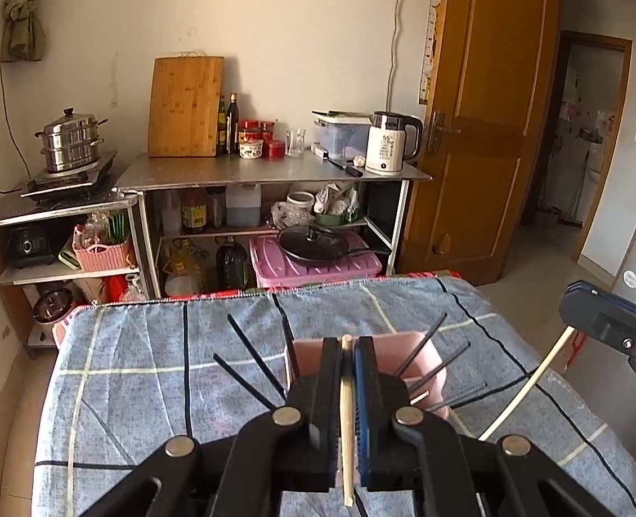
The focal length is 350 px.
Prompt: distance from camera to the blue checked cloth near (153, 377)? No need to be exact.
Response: 42 cm

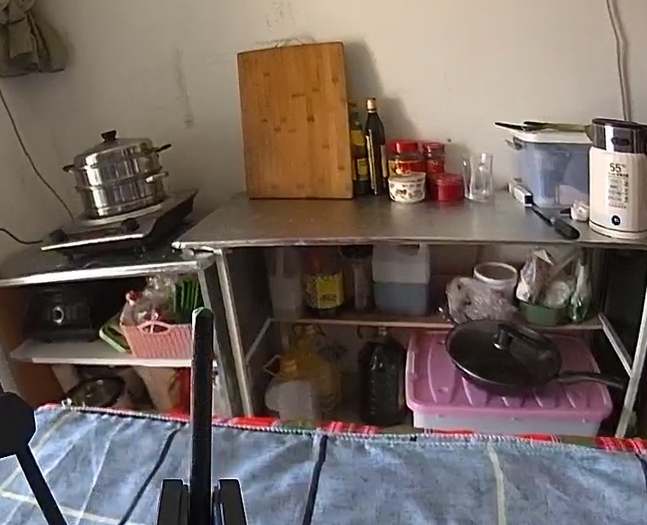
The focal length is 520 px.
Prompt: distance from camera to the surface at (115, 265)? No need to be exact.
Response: 116 cm

